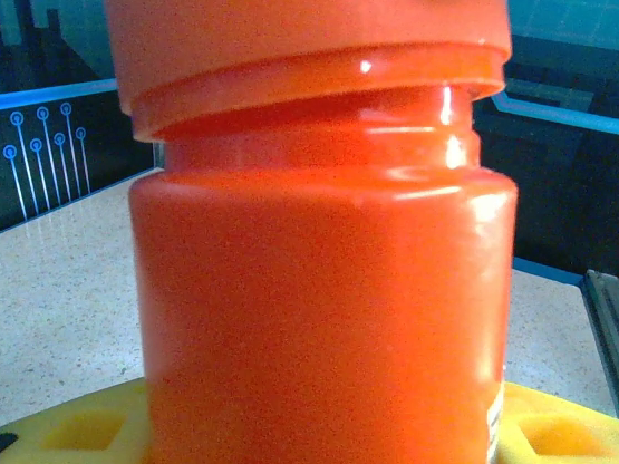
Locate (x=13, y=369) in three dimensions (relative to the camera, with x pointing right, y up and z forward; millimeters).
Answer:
(-248, -116, 364)

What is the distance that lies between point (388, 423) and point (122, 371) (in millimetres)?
381

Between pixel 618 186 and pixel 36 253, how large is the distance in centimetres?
74.2

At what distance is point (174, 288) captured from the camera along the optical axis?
50 millimetres

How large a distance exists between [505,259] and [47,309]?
0.48 metres

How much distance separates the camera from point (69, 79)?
60.5 cm

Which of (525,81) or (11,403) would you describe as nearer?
(11,403)

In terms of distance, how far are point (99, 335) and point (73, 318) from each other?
3.9cm

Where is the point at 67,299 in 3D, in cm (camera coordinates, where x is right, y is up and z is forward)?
(-25.0, -7.0, 44.9)

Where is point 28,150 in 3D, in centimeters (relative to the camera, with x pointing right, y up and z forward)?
(-37.2, 10.9, 57.5)

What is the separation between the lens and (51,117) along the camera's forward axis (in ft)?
1.95

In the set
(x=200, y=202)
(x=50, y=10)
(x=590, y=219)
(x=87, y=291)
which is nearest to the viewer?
(x=200, y=202)

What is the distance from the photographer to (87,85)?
2.077ft

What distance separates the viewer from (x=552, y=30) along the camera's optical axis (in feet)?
1.74

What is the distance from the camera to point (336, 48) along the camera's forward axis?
4.4 centimetres

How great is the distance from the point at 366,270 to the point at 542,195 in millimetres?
654

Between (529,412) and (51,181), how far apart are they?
2.272ft

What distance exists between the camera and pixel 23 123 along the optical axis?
0.56 meters

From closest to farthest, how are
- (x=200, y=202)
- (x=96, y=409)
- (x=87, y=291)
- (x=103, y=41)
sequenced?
(x=200, y=202)
(x=96, y=409)
(x=87, y=291)
(x=103, y=41)

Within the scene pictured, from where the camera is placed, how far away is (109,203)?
25.44 inches

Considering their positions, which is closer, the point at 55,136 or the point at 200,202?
the point at 200,202

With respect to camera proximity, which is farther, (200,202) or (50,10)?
(50,10)

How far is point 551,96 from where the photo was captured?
558 millimetres
